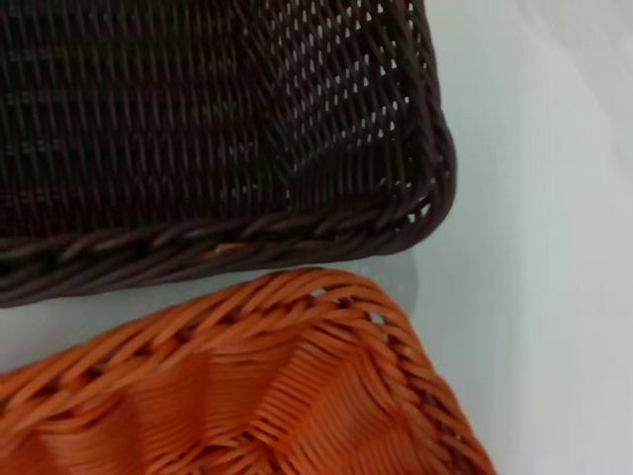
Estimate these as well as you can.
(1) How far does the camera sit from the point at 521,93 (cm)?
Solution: I'd estimate 34.6 cm.
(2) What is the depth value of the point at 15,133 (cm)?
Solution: Depth: 25.9 cm.
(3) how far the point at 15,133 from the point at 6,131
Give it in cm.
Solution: About 0.4 cm apart.
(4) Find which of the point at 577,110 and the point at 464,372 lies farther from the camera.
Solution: The point at 577,110 is more distant.
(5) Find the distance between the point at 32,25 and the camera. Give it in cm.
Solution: 27.3 cm from the camera.
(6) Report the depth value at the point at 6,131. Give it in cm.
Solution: 25.8 cm from the camera.
